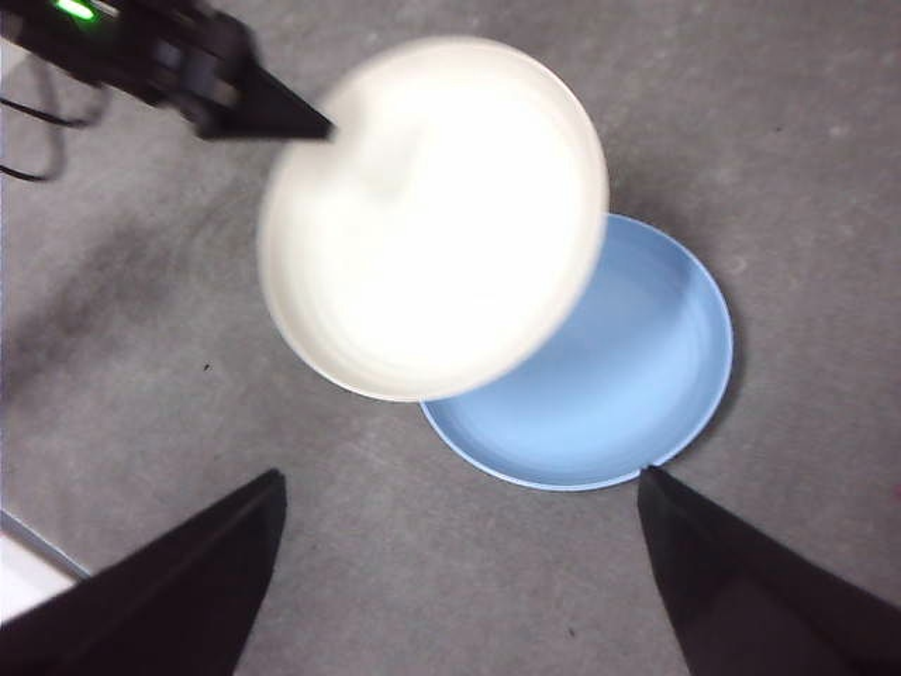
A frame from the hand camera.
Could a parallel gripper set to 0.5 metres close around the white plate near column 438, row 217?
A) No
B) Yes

B) Yes

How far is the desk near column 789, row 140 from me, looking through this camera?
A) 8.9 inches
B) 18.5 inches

B) 18.5 inches

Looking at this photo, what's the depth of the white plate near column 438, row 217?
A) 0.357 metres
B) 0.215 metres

A) 0.357 metres

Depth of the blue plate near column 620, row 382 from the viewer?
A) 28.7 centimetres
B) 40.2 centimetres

B) 40.2 centimetres

